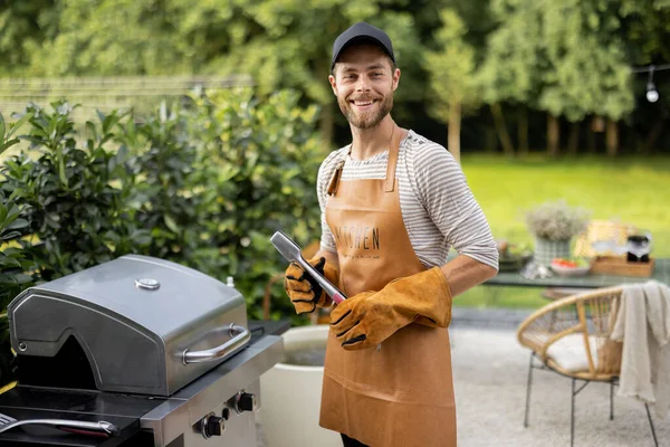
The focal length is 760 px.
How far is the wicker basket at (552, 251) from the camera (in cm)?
432.4
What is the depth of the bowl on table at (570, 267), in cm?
406.6
